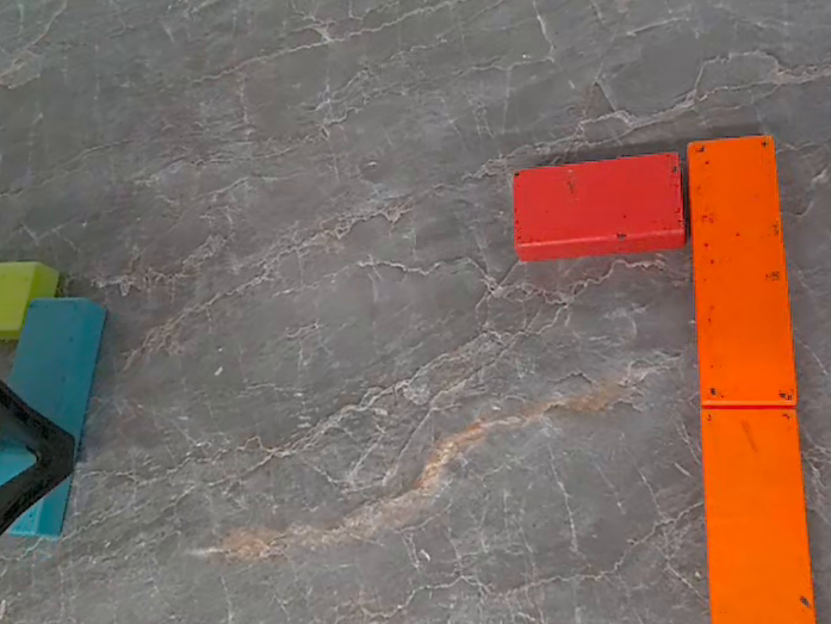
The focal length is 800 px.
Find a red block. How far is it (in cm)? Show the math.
Location: (612, 207)
Opposite edges: (515, 216), (683, 200)
Apparent size = √((683 - 515)² + (216 - 200)²) = 169 px
Real size ≈ 6.0 cm
Distance from the camera = focal length · real size / apparent size = 800 · 6.0 / 169 = 28.4 cm
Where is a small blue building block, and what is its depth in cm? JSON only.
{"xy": [56, 356], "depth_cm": 32.9}
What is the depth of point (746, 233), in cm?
27.1
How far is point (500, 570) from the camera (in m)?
0.272
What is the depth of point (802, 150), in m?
0.291
